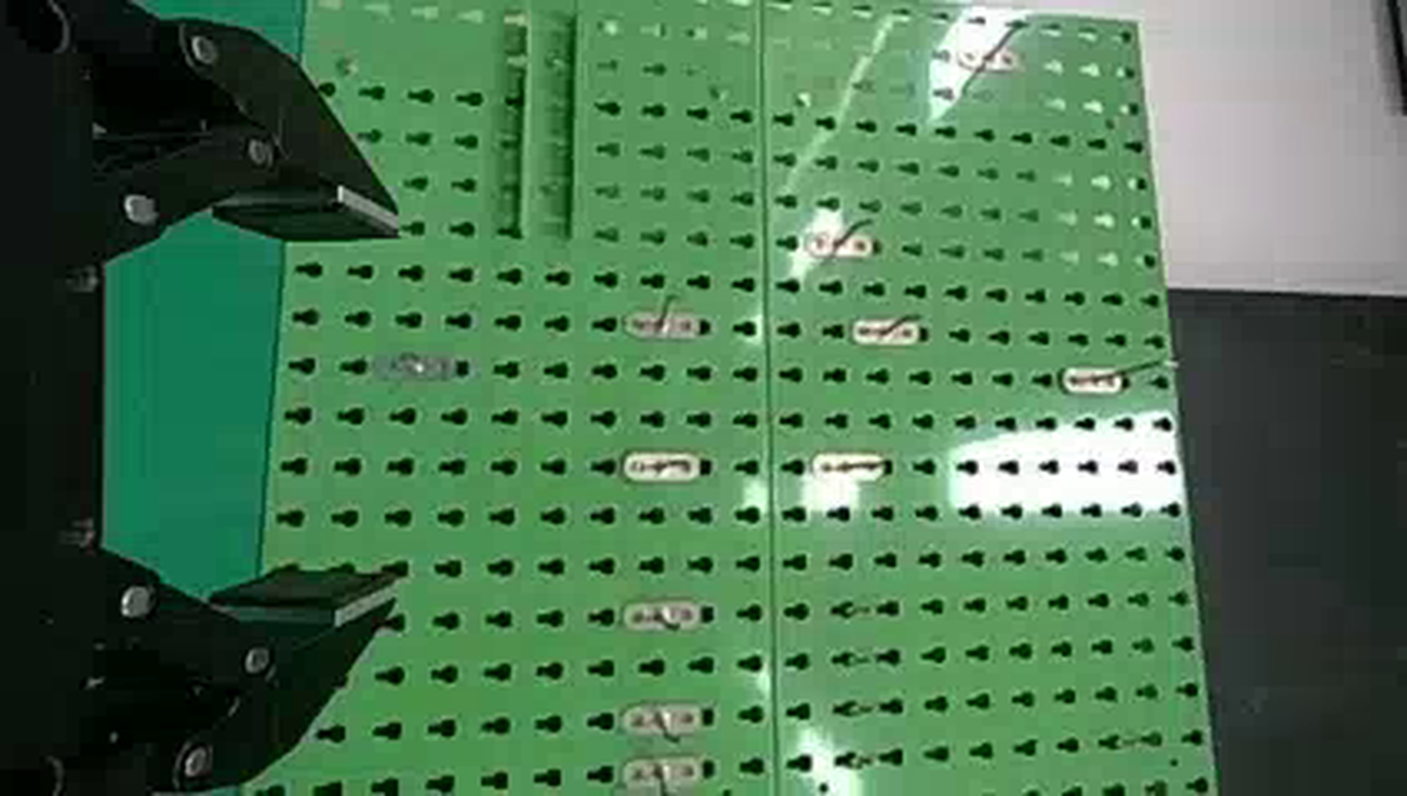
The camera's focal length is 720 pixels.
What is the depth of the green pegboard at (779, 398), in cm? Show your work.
True size ≈ 108.9 cm
Endpoints: (280, 398), (1173, 398)
Size in the image = 1173 - 280 = 893 px
Distance from the camera = focal length × true size / size in the image = 720 × 108.9 / 893 = 87.8 cm
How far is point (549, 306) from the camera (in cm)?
83.8
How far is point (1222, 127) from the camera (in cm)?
115.2
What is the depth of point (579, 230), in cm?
85.5
